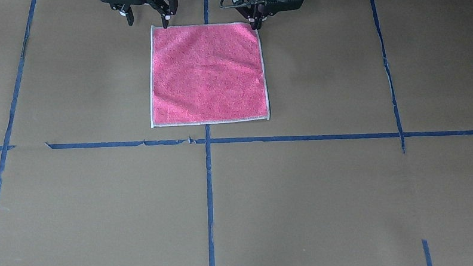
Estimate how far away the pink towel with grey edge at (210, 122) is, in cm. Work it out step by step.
Real size ≈ 24.3 cm
Opposite edges: (150, 125), (269, 120)
Size in the image = √((269 − 150)² + (125 − 120)²) = 119 px
Focal length ≈ 410 px
Depth = focal length × real size / size in the image = 410 × 24.3 / 119 = 83.7 cm
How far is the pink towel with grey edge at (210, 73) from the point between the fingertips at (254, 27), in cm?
15.5
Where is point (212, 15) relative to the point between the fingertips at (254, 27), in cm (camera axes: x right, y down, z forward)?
-9.7, -3.1, 1.8
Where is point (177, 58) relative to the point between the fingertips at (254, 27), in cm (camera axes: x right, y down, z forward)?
-17.1, 7.5, -3.9
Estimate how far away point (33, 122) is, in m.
0.84
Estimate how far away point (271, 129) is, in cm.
85.1
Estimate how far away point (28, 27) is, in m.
0.92
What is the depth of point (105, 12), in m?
0.95
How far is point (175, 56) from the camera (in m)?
0.90
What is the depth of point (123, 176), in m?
0.80
